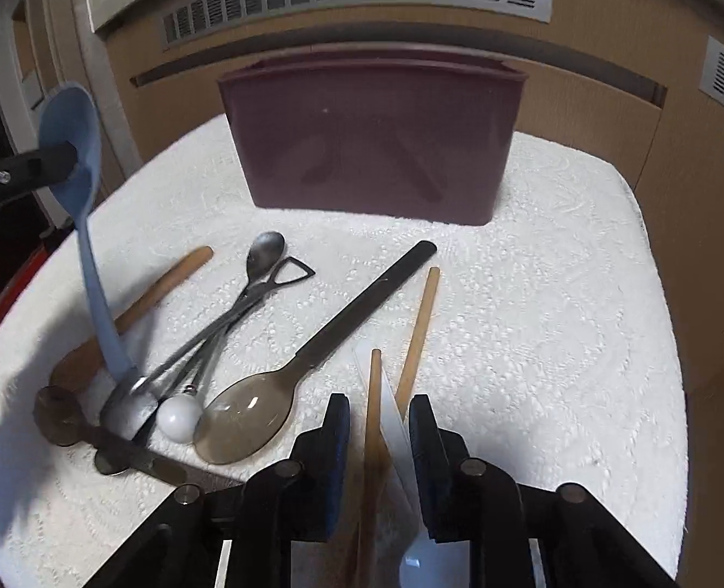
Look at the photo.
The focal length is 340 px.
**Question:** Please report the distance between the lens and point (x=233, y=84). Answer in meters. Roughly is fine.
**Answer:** Approximately 0.17 m.

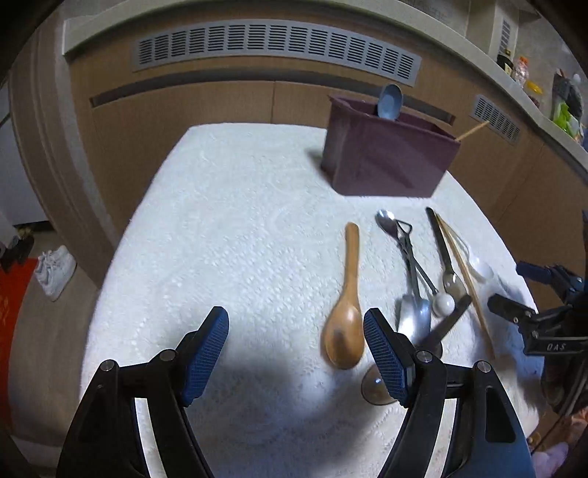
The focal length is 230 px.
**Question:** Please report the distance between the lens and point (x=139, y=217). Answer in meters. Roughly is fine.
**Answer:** Approximately 0.20 m.

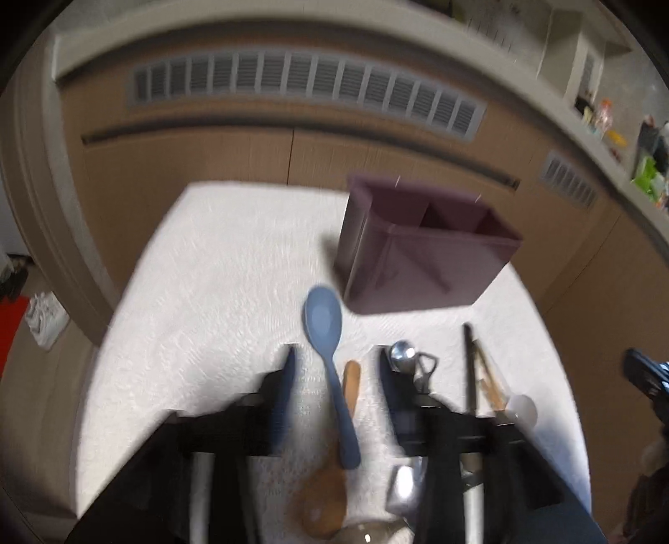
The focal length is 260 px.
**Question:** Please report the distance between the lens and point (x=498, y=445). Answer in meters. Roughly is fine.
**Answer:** Approximately 0.05 m.

